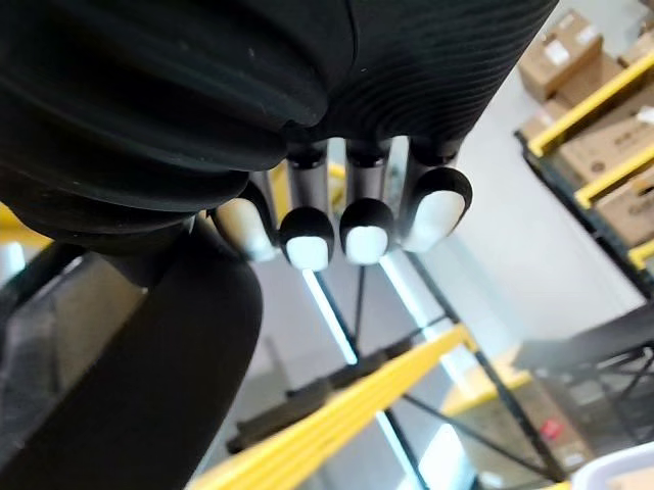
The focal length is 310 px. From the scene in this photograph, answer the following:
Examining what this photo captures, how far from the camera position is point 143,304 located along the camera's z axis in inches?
4.05

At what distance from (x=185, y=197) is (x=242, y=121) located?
0.02 m

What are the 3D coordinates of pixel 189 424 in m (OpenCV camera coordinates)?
(-0.045, 0.057, 0.107)

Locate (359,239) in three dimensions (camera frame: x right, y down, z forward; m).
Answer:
(0.014, -0.007, 0.111)

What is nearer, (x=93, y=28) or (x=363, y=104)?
(x=93, y=28)

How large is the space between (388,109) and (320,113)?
24mm

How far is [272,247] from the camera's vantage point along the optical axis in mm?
113

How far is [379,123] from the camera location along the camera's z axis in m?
0.09

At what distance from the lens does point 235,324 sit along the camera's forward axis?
108 mm

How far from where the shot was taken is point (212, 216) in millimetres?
101

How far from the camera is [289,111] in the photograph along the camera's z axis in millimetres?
61

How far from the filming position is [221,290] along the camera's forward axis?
10.7 centimetres

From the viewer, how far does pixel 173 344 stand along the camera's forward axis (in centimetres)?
10.6

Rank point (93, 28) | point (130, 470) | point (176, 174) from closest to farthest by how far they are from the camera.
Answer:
point (93, 28) < point (176, 174) < point (130, 470)

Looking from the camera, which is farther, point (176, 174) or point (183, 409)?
point (183, 409)

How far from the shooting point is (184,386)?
107 millimetres

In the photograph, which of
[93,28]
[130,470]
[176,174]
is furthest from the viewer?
[130,470]

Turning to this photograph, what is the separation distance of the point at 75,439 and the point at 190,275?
0.190 feet

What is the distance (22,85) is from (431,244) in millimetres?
110

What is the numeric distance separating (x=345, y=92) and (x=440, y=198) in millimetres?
44

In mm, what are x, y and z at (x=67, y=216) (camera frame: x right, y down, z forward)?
(-55, -9, 67)

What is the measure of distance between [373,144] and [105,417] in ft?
0.39

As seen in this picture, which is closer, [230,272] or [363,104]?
[363,104]
